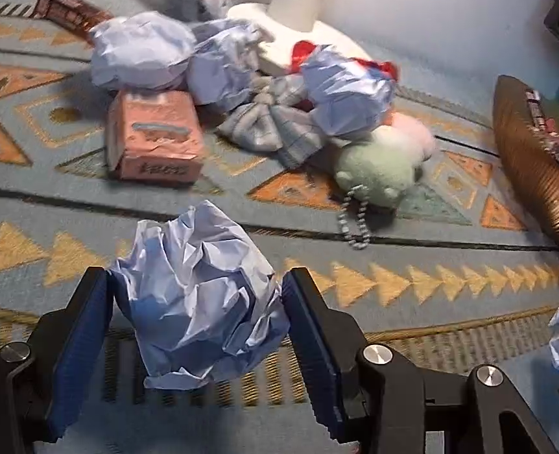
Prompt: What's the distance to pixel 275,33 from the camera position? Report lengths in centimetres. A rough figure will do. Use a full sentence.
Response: Pixel 275,33 appears at a camera distance of 34 centimetres.

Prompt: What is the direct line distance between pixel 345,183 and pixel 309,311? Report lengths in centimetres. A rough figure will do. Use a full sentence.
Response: The 3D distance between pixel 345,183 and pixel 309,311 comes to 15 centimetres.

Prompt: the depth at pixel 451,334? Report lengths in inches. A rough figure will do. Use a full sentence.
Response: Pixel 451,334 lies at roughly 8 inches from the camera.

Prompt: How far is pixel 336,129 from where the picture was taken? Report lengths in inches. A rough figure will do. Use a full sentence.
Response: The z-distance from the camera to pixel 336,129 is 9 inches.

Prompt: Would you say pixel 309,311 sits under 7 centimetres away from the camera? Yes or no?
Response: no

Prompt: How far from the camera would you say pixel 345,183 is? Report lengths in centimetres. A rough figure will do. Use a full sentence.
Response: From where the picture was taken, pixel 345,183 is about 23 centimetres away.

